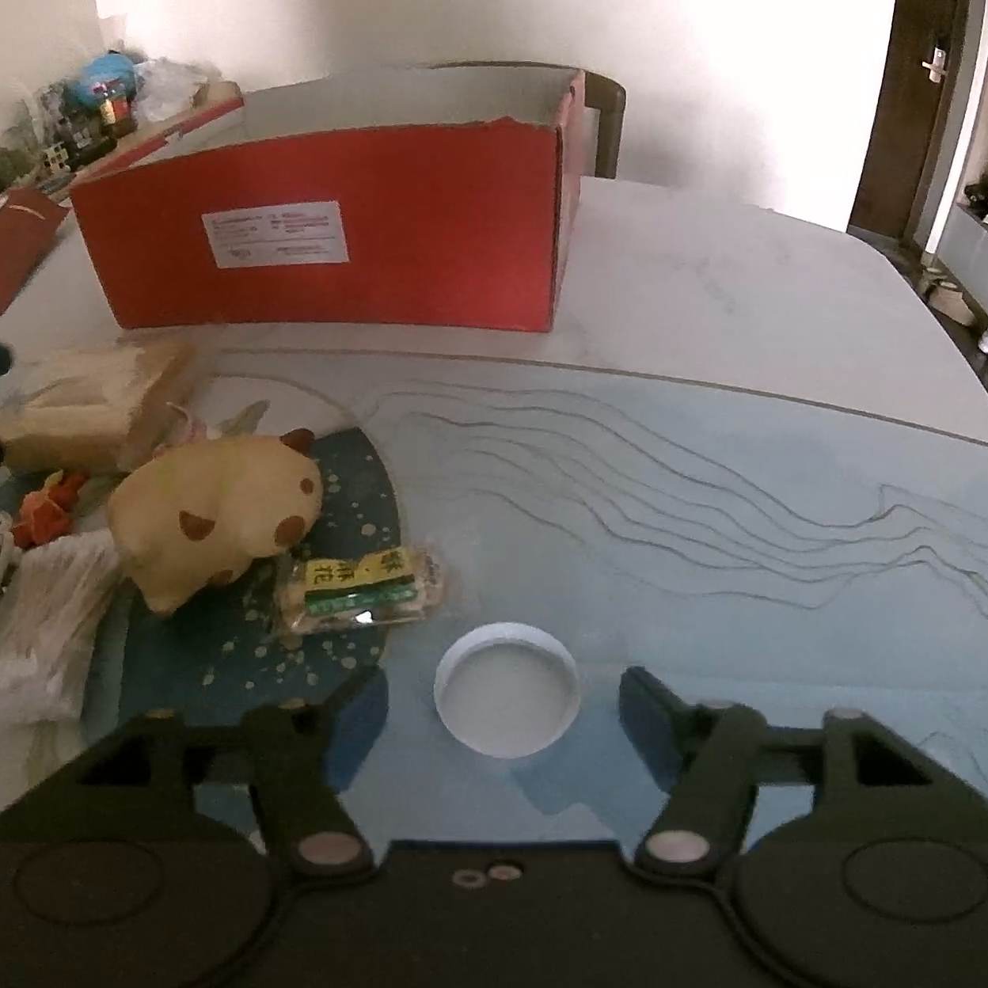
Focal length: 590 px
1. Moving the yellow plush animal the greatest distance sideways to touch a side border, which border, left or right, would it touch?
right
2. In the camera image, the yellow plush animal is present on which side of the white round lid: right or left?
left
